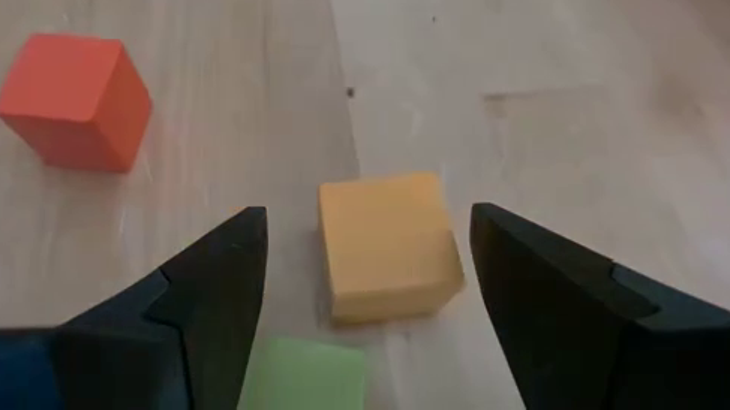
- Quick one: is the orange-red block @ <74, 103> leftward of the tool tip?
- yes
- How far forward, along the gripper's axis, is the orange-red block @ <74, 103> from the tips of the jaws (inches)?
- 1.3in
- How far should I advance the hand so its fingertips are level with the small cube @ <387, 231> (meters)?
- 0.005m
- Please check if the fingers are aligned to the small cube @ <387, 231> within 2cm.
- yes
